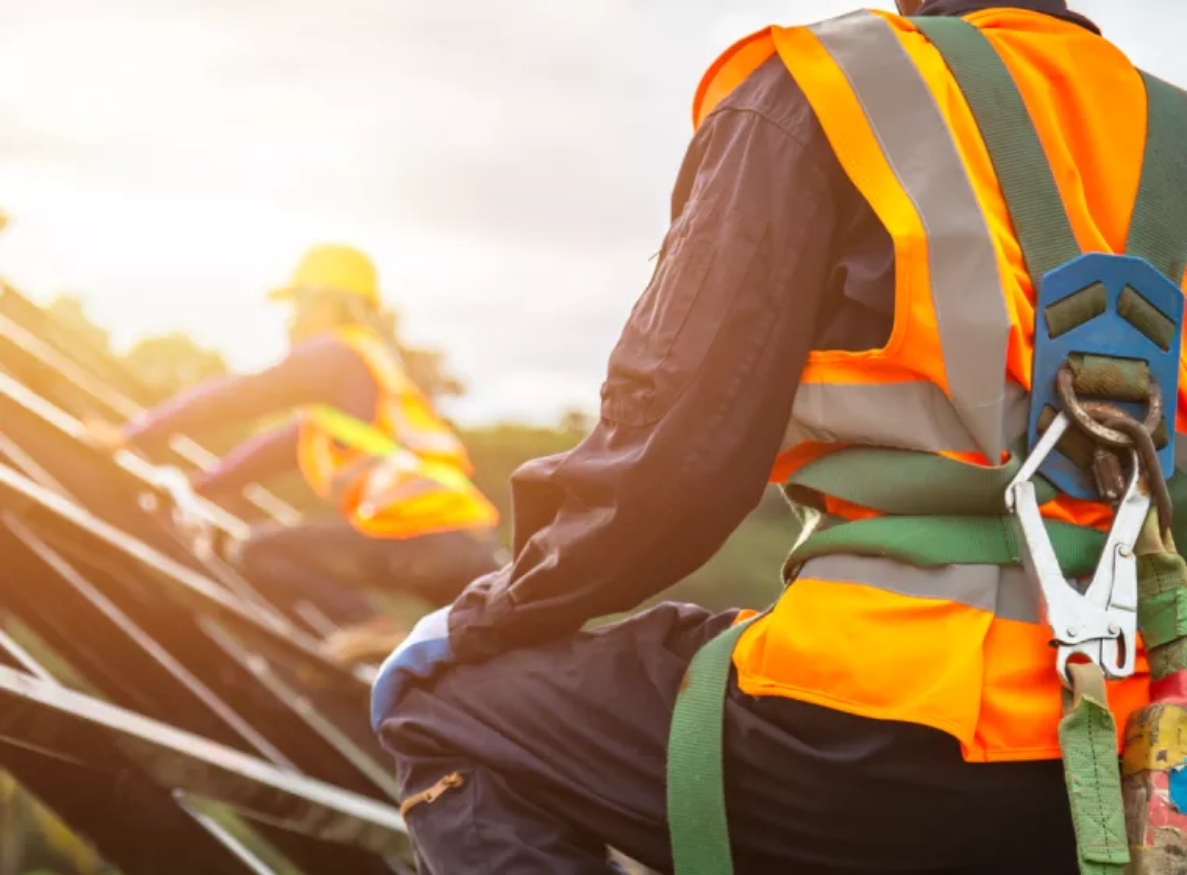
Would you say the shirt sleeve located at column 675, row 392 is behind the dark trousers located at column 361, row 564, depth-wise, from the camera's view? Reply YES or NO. NO
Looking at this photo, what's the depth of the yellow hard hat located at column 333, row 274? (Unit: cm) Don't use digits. four hundred twenty-nine centimetres
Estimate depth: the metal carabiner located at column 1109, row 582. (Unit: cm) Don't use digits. one hundred eighty-one centimetres
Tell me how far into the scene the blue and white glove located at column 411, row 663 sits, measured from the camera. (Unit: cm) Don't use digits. two hundred one centimetres
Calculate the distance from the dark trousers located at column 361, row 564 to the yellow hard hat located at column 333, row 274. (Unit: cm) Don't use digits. sixty-three centimetres
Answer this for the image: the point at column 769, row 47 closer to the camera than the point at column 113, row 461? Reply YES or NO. YES
